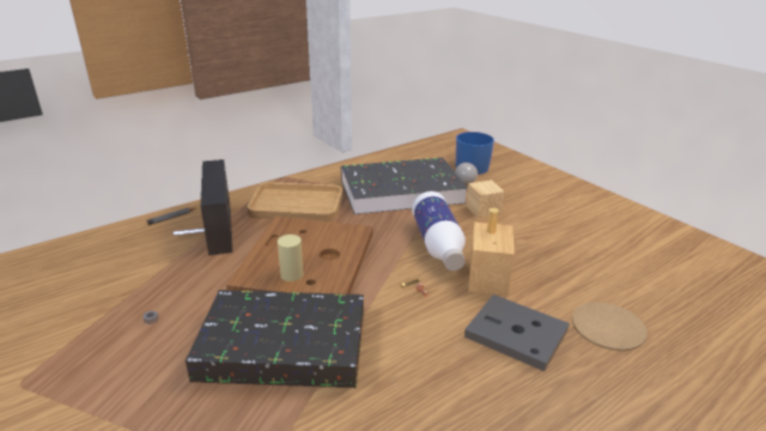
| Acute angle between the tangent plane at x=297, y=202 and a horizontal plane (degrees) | 0 |
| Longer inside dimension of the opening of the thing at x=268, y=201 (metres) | 0.145 |
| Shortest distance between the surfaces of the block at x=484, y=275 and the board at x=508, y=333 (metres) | 0.018 |
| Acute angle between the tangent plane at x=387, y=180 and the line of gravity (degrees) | 90 |
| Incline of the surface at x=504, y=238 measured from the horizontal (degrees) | 0 |
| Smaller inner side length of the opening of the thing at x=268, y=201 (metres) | 0.100 |
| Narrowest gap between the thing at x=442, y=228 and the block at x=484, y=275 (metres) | 0.008 |
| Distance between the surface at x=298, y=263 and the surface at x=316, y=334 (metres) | 0.140 |
